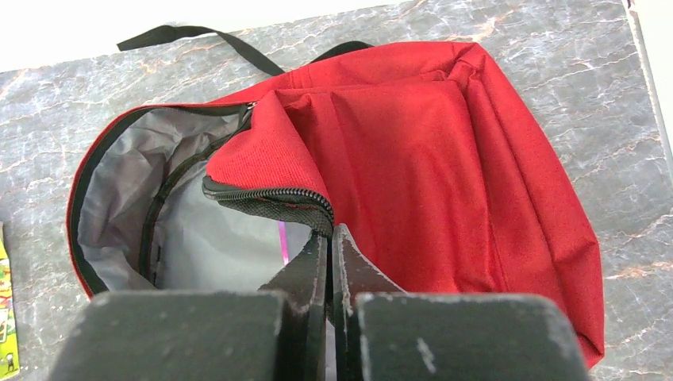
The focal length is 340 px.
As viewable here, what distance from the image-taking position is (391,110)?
32.6cm

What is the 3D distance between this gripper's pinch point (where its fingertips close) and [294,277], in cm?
6.3

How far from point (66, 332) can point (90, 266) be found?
0.202 m

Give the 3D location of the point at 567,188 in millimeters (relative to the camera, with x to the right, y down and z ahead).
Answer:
(196, -3, 286)

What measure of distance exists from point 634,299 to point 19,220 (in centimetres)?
70.6

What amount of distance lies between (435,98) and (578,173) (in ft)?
0.530

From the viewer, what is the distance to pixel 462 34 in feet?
1.264

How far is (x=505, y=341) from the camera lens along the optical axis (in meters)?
0.031

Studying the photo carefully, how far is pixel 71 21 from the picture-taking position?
462 mm

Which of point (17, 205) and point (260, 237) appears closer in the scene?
point (260, 237)

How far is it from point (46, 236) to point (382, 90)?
0.459 m

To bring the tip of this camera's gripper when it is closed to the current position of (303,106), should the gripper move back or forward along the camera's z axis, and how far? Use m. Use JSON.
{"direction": "forward", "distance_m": 0.161}

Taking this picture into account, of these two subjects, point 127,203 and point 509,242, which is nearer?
point 509,242

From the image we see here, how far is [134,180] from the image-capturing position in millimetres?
342

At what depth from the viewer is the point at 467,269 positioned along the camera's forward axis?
0.986 feet

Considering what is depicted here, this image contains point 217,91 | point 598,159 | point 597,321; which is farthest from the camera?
point 217,91

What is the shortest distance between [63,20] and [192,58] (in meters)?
0.187

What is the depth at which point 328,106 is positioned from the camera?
0.316m

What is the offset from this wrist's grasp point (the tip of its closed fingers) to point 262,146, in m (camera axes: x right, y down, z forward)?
(-0.035, -0.040, 0.025)

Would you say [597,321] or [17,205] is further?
[17,205]

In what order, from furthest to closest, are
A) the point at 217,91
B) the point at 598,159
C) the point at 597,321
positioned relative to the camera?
the point at 217,91
the point at 598,159
the point at 597,321

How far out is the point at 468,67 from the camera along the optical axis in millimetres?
330

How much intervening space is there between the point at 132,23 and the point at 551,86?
1.749ft

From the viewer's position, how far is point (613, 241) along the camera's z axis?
31.7 cm

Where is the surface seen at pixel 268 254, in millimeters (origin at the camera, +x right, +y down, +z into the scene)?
(-69, 65, 356)

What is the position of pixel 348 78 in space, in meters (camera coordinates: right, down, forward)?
(0.014, -0.118, 0.355)

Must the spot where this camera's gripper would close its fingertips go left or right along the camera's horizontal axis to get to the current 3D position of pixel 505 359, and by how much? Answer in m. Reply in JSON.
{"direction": "right", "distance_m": 0.017}
